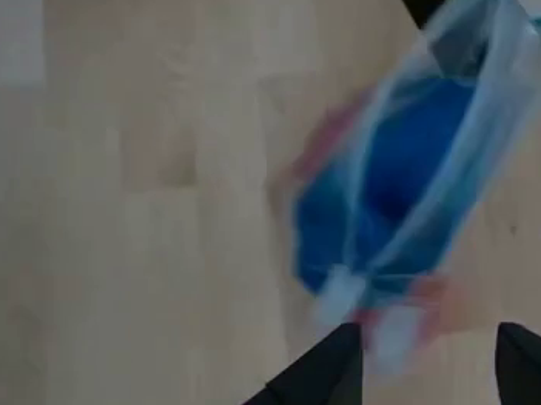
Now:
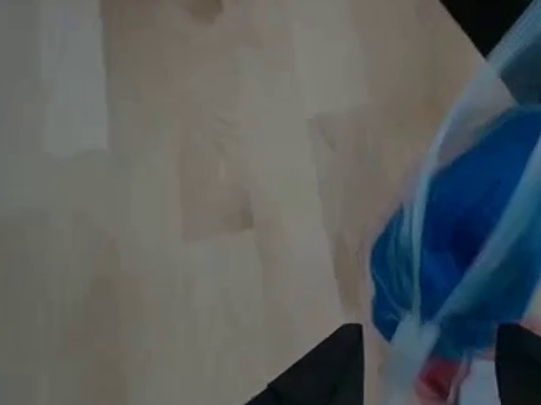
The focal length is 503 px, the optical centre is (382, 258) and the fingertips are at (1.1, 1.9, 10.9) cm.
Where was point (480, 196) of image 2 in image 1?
[408, 159]
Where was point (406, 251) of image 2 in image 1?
[340, 205]
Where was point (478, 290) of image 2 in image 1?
[404, 243]
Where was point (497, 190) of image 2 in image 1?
[425, 157]
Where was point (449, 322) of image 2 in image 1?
[376, 273]
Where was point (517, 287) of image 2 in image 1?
[435, 246]
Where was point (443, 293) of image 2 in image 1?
[374, 247]
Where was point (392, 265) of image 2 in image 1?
[323, 218]
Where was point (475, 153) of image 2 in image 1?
[404, 116]
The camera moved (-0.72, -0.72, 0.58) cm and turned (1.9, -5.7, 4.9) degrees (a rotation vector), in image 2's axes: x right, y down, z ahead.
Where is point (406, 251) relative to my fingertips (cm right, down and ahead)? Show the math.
Match in image 1: (340, 205)
Lens distortion: small
Without the rotation = (340, 205) rotated by (-1.9, 5.7, -4.9) degrees = (386, 224)
Parallax in y = 224 - 251 = -27 px
Pixels from centre = 224 - 258 = -34 px
Depth = (focal length * move down - pixels from centre * move ahead) / parallax = (503 * (-0.72) - (-34) * 0.58) / (-27) = (-362.16 - (-19.72)) / (-27) = -342.44 / (-27) = 12.7 cm
Right of the camera = (x - centre x) * depth / focal length = (406 - 382) * 12.7 / 503 = 0.6 cm
Down from the camera = (y - centre y) * depth / focal length = (251 - 258) * 12.7 / 503 = -0.2 cm
From the fingertips = (right, down, depth) - fingertips = (0.6, -0.2, 12.7) - (1.1, 1.9, 10.9) = (-0.5, -2.1, 1.8) cm
Would the fingertips close on that exact spot? no
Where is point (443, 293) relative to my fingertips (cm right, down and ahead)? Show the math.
Match in image 1: (374, 247)
Lens distortion: small
Without the rotation = (374, 247) rotated by (-1.9, 5.7, -4.9) degrees = (424, 262)
Parallax in y = 262 - 293 = -31 px
Pixels from centre = 262 - 258 = 4 px
Depth = (focal length * move down - pixels from centre * move ahead) / parallax = (503 * (-0.72) - 4 * 0.58) / (-31) = (-362.16 - 2.32) / (-31) = -364.48 / (-31) = 11.8 cm
Right of the camera = (x - centre x) * depth / focal length = (443 - 382) * 11.8 / 503 = 1.4 cm
Down from the camera = (y - centre y) * depth / focal length = (293 - 258) * 11.8 / 503 = 0.8 cm
From the fingertips = (right, down, depth) - fingertips = (1.4, 0.8, 11.8) - (1.1, 1.9, 10.9) = (0.3, -1.1, 0.9) cm
Would the fingertips close on that exact spot? maybe
